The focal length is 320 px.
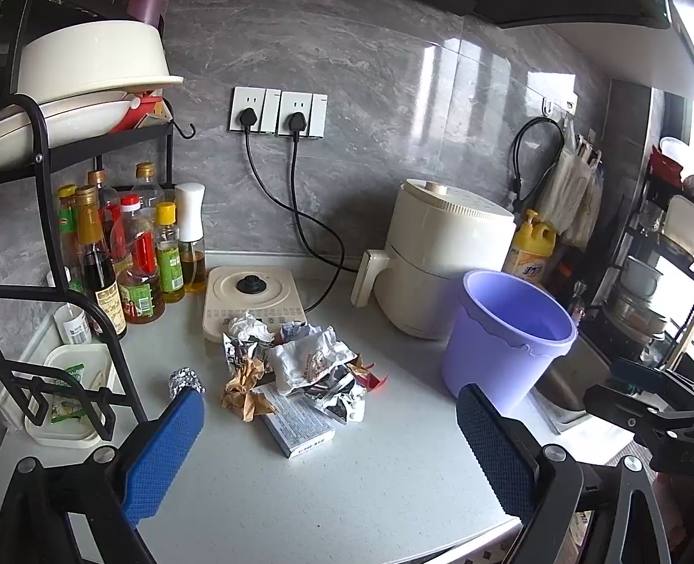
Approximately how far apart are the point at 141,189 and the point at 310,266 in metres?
0.38

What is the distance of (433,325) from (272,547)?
0.43 m

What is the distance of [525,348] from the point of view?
33.4 cm

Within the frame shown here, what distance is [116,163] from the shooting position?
0.47 metres

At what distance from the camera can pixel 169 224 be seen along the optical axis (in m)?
0.48

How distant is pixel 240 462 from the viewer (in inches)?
11.91

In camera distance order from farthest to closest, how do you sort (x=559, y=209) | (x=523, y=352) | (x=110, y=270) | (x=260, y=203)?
(x=559, y=209), (x=260, y=203), (x=110, y=270), (x=523, y=352)

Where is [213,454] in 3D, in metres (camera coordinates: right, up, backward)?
(-0.151, -0.196, -0.302)

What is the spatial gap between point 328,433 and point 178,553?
22.4 cm

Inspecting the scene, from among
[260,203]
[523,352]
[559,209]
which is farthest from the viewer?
[559,209]

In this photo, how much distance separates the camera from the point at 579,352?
66.7 centimetres

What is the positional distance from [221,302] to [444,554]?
50.4 cm

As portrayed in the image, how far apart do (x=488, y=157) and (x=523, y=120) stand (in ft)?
0.49

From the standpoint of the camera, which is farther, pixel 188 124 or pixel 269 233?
pixel 269 233

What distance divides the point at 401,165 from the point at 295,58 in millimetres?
305

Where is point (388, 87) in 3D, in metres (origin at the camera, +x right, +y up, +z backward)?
(0.087, 0.384, -0.542)

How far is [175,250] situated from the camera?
50.0cm

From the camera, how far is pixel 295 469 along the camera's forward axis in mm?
311

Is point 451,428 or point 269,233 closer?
point 451,428

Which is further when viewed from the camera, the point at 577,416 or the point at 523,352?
the point at 577,416

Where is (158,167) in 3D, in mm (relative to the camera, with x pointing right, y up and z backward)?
(-352, 223, -501)

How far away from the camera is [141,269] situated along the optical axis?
0.43 meters

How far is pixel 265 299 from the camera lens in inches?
21.60
